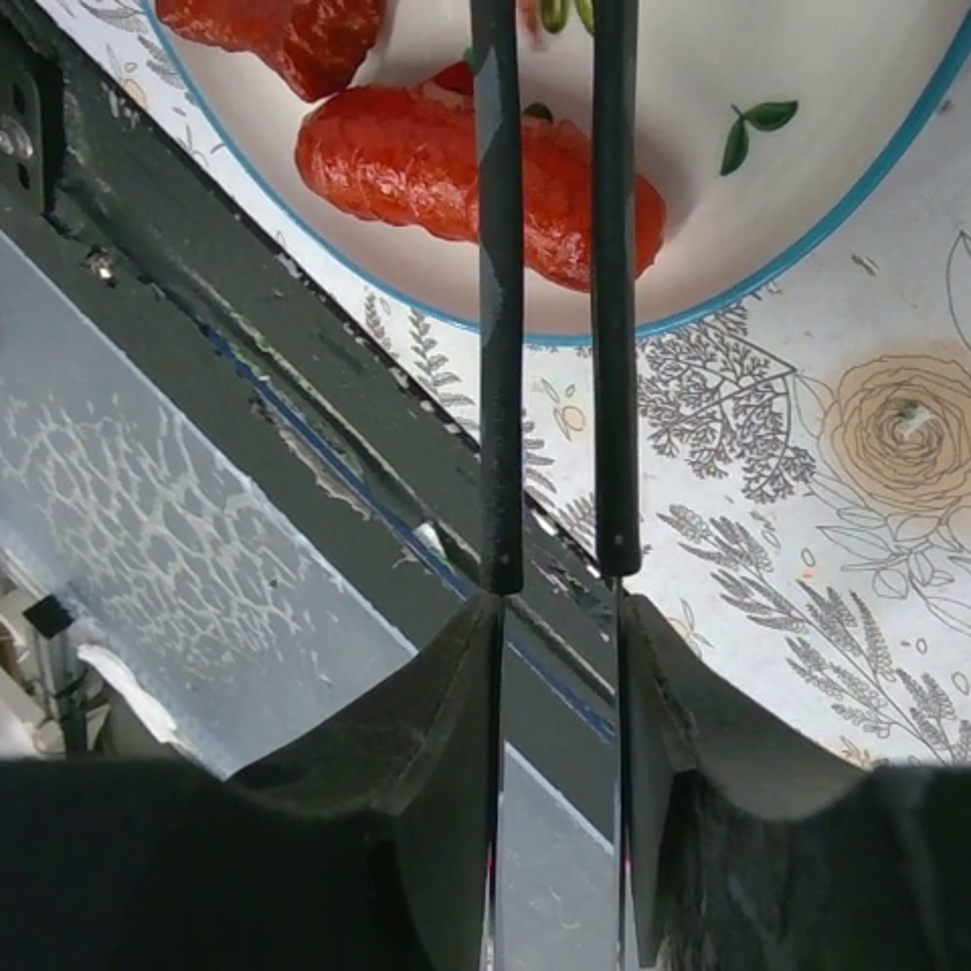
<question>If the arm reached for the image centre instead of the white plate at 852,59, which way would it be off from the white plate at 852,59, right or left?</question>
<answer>Left</answer>
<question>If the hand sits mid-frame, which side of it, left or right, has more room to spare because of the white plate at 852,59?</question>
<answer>Left</answer>
